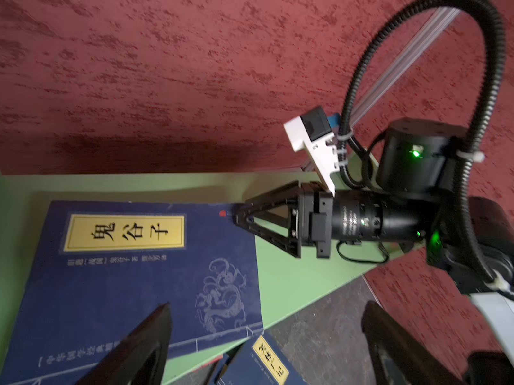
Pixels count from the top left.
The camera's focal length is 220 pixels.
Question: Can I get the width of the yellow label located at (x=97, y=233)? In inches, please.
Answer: roughly 1.2 in

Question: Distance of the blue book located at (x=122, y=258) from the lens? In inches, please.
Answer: roughly 7.3 in

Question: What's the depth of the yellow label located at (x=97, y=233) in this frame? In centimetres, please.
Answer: roughly 18.6 cm

